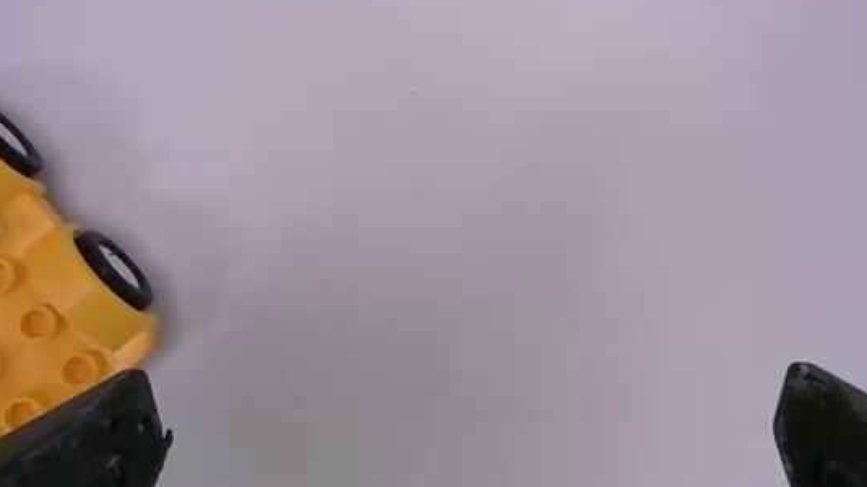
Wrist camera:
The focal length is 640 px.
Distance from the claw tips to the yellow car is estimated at 12.5 cm.
